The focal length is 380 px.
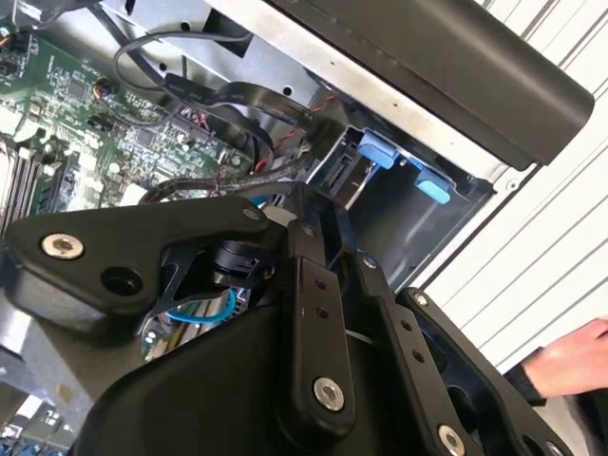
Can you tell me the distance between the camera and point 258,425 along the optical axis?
0.06 m

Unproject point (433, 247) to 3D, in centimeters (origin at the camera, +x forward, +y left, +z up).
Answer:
(18.6, -6.5, -1.0)

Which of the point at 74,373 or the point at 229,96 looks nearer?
the point at 74,373

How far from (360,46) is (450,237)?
0.10 m

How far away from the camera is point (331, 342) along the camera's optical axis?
0.08 metres

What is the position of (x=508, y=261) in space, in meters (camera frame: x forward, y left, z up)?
(0.366, -0.201, -0.035)

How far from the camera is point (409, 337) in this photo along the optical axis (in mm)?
92

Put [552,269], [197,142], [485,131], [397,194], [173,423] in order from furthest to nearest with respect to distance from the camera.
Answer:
[552,269]
[197,142]
[397,194]
[485,131]
[173,423]

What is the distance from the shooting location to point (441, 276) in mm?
379

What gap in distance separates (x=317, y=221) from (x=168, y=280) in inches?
2.33

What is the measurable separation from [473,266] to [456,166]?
23.7 centimetres

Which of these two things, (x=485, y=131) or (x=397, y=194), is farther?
(x=397, y=194)

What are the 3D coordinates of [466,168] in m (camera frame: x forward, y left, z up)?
(0.153, -0.067, 0.024)

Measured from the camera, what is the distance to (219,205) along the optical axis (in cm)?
10.8

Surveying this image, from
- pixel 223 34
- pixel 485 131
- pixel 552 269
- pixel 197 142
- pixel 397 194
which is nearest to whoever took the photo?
pixel 485 131

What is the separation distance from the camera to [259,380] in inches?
2.79

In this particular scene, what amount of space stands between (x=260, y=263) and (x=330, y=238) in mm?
37

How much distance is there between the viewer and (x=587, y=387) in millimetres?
552

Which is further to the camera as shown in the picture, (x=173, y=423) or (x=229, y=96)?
(x=229, y=96)

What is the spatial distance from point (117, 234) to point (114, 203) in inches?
11.34

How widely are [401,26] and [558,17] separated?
0.693 feet

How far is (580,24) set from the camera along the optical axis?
0.26 m

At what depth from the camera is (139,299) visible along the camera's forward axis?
0.07 meters
